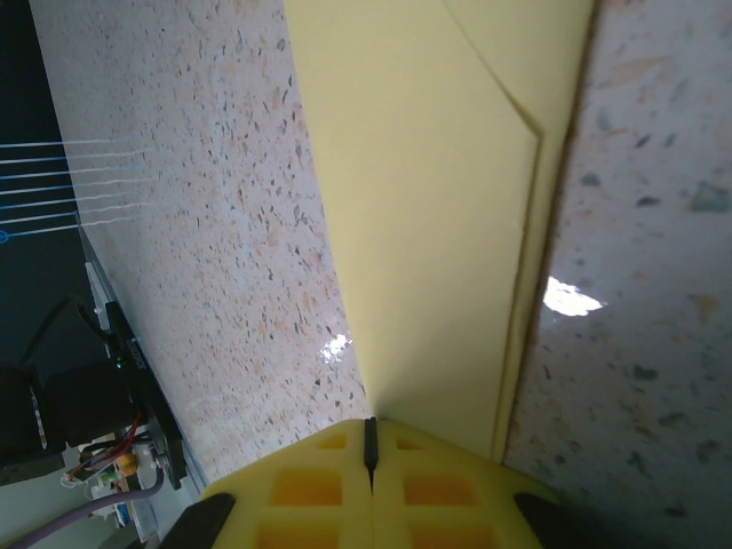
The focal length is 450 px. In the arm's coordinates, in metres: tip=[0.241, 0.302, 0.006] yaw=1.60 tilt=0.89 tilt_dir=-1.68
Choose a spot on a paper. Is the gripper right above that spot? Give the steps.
Paper: at (436, 114)
Going straight down, the gripper lands at: (390, 436)
Error right in the image ≈ 0.014 m
Error up in the image ≈ 0.065 m
Image right, in the arm's axes = (cos(yaw), sin(yaw)) = (cos(1.60), sin(1.60)) = (-0.029, 1.000)
Image up, in the arm's axes = (-sin(yaw), cos(yaw)) = (-1.000, -0.029)
Move = error right × image right + error up × image up = 0.014 × (-0.029, 1.000) + 0.065 × (-1.000, -0.029) = (-0.065, 0.012) m
Goal = tip + move = (0.241, 0.302) + (-0.065, 0.012) = (0.176, 0.314) m
Length of the move = √((-0.065)² + 0.012²) = 0.066 m
Lined up (within 0.02 m)? 0.066 ≥ 0.02, so no
